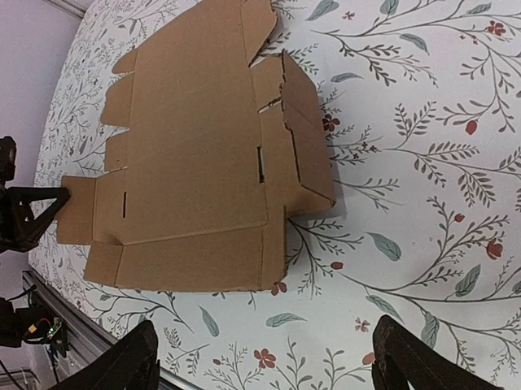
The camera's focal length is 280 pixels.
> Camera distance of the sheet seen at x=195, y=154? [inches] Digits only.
9.6
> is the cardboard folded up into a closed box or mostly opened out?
It's mostly opened out flat, with some flaps partly folded up.
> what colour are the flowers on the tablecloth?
The flowers are red.
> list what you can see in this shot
unfolded cardboard box, floral-patterned tablecloth, dark gripper parts
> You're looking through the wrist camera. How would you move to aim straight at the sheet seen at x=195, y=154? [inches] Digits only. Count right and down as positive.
(-2.3, -0.7)
